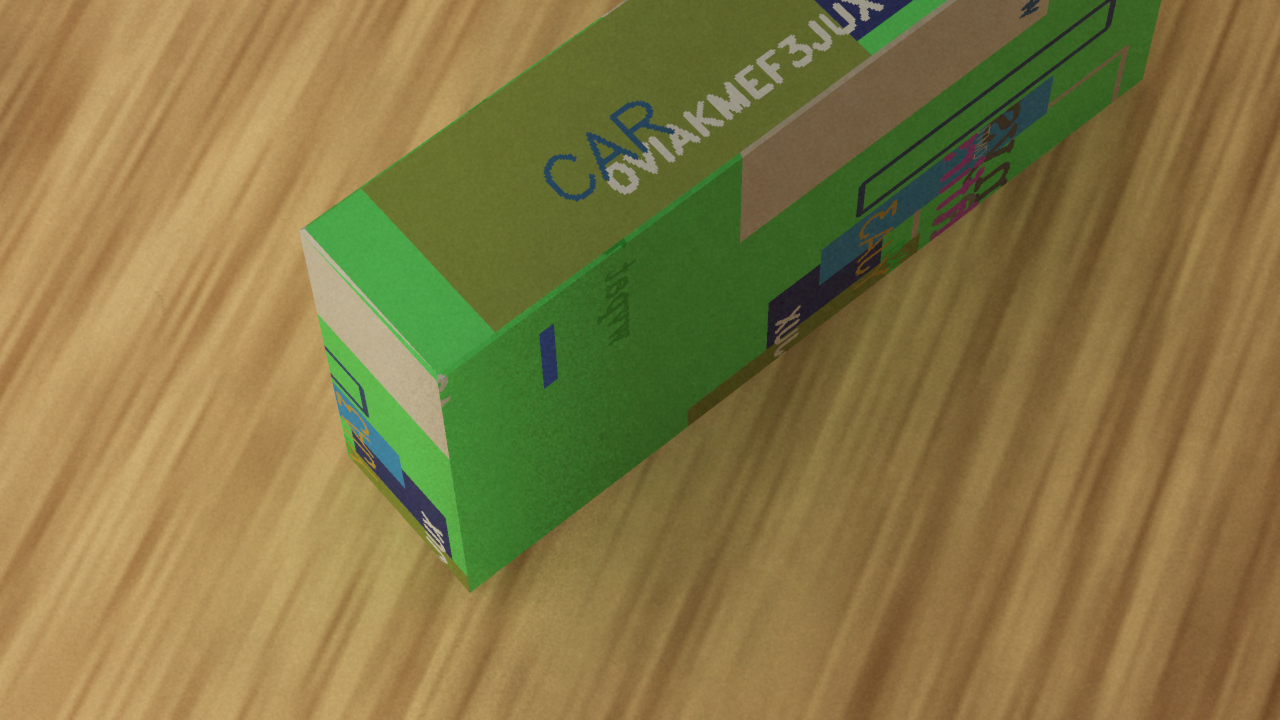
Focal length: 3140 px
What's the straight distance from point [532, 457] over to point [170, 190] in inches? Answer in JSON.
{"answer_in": 4.9}
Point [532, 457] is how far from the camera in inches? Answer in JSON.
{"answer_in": 24.2}
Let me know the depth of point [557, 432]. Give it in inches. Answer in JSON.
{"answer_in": 24.2}
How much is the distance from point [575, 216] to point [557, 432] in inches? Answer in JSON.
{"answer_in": 2.3}
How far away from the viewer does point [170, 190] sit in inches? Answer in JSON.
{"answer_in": 27.1}
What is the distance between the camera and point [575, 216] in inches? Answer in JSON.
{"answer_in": 22.6}
